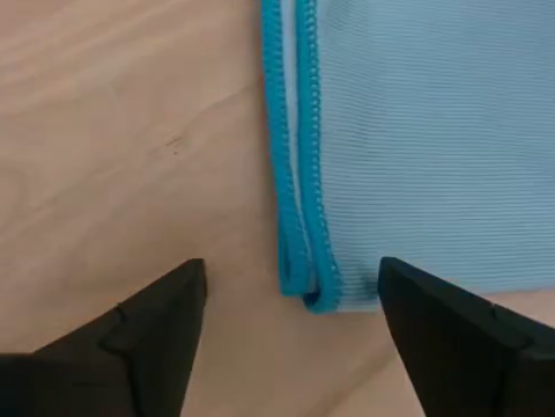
Q: From this vantage point, how far off is the point at (263,115)?
Options: 68.9 cm | 38.4 cm | 21.4 cm | 11.9 cm
A: 11.9 cm
Q: What's the distance to the point at (35,170) from the camera position?
Options: 10.2 cm | 21.8 cm
A: 10.2 cm
Q: Now find how far the point at (452,294) is from the point at (32,153).
Options: 31.1 cm | 11.4 cm | 18.8 cm
A: 11.4 cm
Q: Verify: the point at (365,118) has smaller depth from the camera than the point at (32,153).
Options: Yes | No
A: No
Q: Which sits in front relative to the camera, the point at (259,99) or the point at (452,294)?
Options: the point at (452,294) | the point at (259,99)
A: the point at (452,294)
